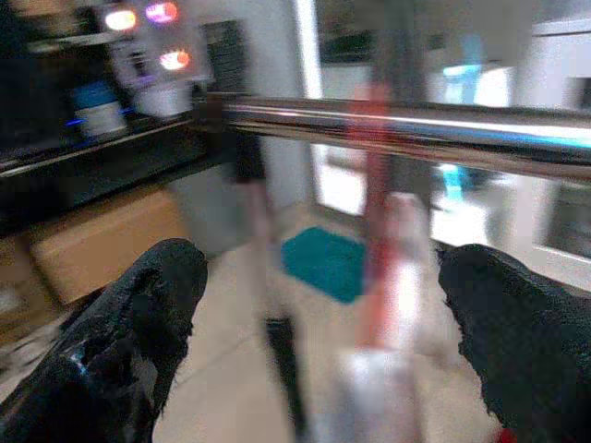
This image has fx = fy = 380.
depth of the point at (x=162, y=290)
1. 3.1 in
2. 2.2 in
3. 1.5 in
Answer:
1
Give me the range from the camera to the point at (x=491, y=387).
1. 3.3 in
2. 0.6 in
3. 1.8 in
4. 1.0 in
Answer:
1
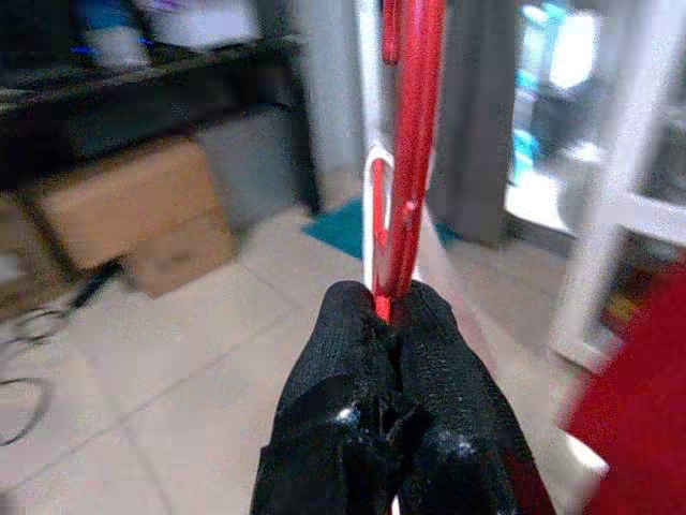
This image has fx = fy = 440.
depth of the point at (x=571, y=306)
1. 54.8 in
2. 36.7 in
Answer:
2
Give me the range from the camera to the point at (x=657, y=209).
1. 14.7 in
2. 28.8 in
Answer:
2
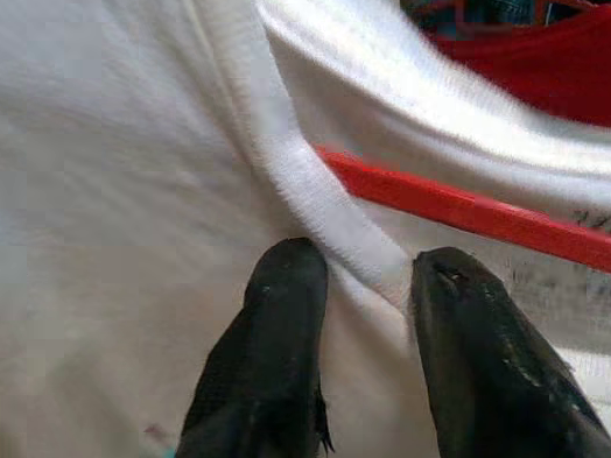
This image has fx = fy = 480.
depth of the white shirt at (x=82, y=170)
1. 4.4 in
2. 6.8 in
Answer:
1
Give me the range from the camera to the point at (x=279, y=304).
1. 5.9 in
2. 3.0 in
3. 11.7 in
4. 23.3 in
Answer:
2
